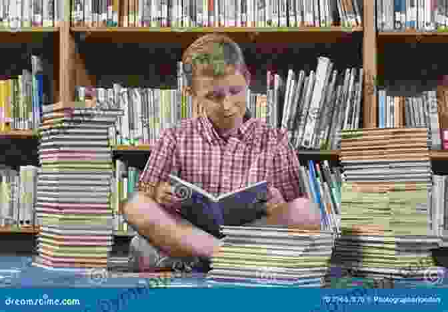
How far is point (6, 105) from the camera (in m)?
4.213
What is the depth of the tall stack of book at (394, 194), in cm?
319.6
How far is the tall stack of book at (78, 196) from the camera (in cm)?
321.2
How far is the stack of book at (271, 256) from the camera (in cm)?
304.8
